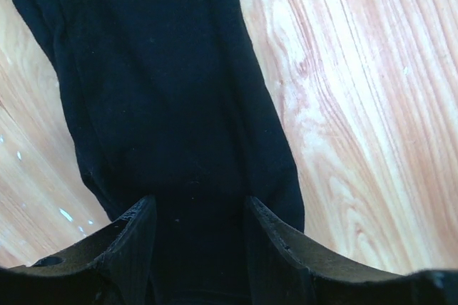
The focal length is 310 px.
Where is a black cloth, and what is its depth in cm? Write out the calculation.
Pixel: (177, 130)
Opposite edges: (83, 179), (272, 105)
Apparent size = sqrt((272 - 83)^2 + (179 - 105)^2) = 203 px
Real size ≈ 9.5 cm
Depth = focal length * real size / apparent size = 310 * 9.5 / 203 = 14.5 cm
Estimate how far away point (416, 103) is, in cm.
12.9
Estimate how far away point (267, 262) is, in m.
0.094
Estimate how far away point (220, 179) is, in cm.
14.2
